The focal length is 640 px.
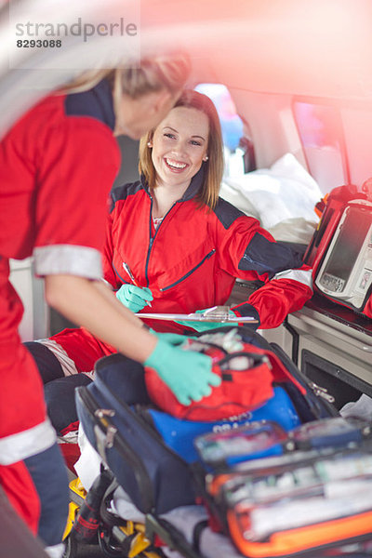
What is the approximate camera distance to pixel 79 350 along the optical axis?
245cm

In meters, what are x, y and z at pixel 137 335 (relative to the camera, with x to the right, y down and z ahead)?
(-0.10, 0.12, 1.33)

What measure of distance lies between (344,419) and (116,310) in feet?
2.05

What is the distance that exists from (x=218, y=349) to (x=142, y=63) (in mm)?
675

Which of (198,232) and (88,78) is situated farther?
(198,232)

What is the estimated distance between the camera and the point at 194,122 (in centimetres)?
237

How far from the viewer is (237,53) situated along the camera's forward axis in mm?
2287

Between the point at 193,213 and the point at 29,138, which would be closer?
the point at 29,138

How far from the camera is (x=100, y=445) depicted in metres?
1.57

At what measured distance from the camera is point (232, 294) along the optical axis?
300 cm

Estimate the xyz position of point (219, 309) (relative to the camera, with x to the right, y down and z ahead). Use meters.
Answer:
(0.12, 0.11, 2.33)

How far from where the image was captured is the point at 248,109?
11.7 ft

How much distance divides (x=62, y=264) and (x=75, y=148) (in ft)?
0.73

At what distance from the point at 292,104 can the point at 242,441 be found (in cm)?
245

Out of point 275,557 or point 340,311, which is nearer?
point 275,557

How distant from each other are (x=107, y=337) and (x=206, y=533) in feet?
1.54

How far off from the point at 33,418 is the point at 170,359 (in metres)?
0.32

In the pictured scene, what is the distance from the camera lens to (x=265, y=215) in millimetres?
3158

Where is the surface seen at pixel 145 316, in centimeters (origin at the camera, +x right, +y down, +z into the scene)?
(-15, 14, 232)

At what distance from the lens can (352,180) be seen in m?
3.25

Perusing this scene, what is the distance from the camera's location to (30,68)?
4.09 ft
